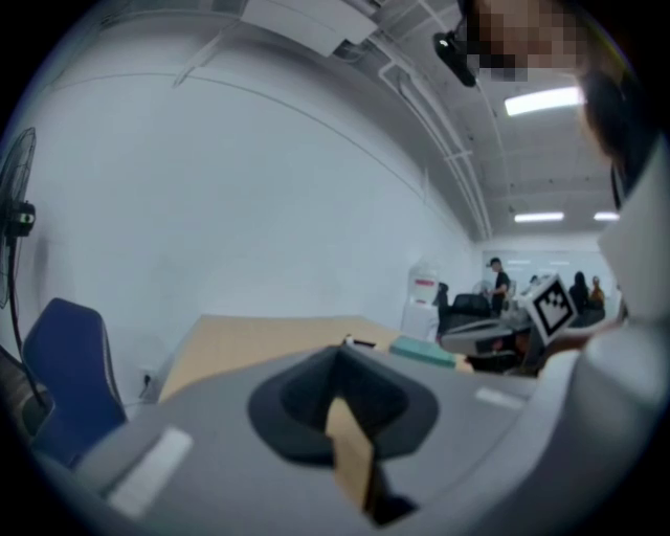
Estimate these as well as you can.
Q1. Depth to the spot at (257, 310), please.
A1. The camera is 757 millimeters from the spot at (257, 310).

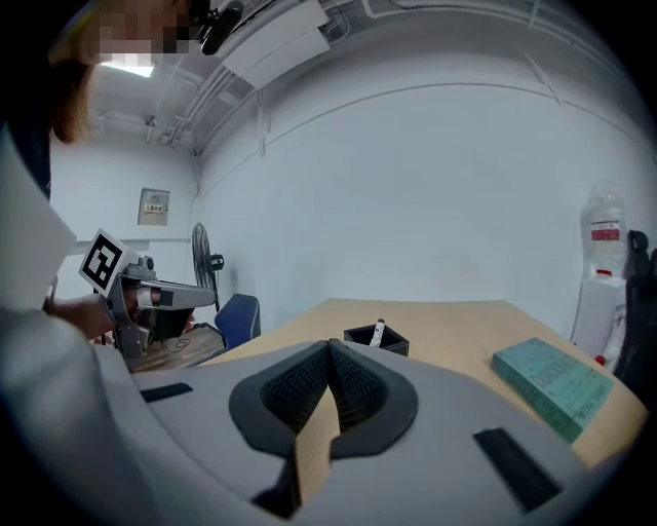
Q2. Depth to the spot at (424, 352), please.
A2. The camera is 331 millimeters from the spot at (424, 352).

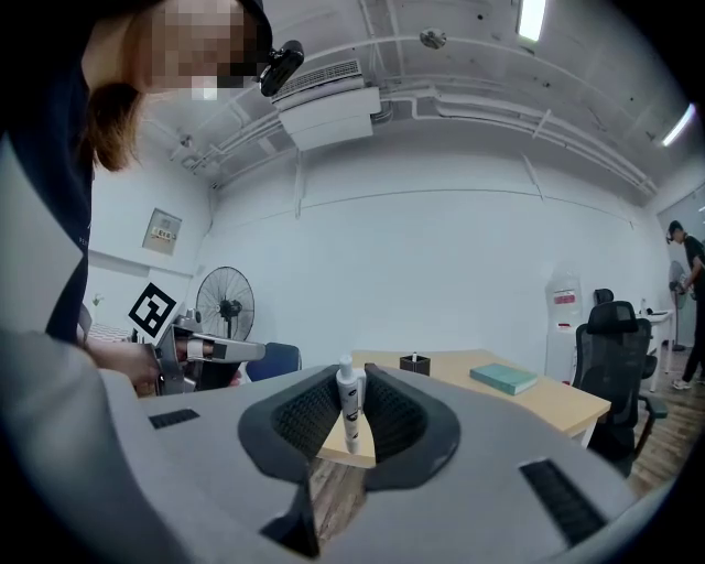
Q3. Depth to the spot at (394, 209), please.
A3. The camera is 1360 millimeters from the spot at (394, 209).

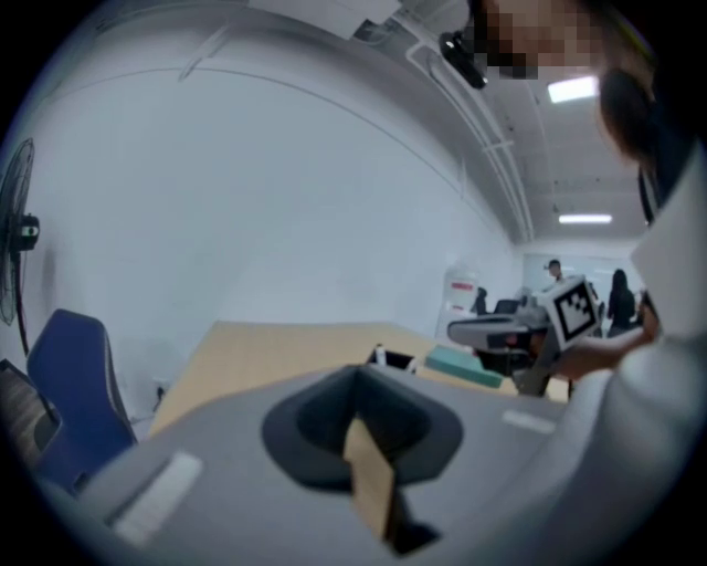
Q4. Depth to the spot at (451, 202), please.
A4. The camera is 1444 millimeters from the spot at (451, 202).

